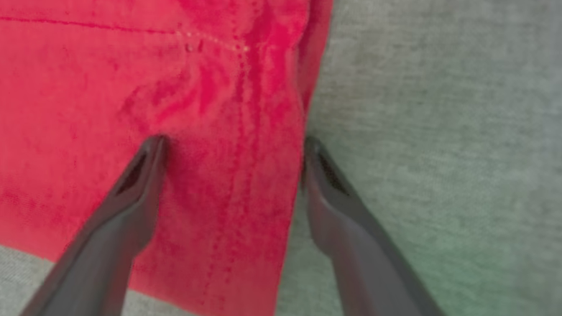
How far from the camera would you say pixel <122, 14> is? 3.6 inches
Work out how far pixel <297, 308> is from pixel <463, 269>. 1.7 inches
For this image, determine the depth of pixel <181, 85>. 3.7 inches
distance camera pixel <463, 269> 3.8 inches
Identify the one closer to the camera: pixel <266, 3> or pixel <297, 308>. pixel <266, 3>
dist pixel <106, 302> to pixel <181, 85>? 2.2 inches
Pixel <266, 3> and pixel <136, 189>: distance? 2.2 inches
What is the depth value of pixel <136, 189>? 3.2 inches
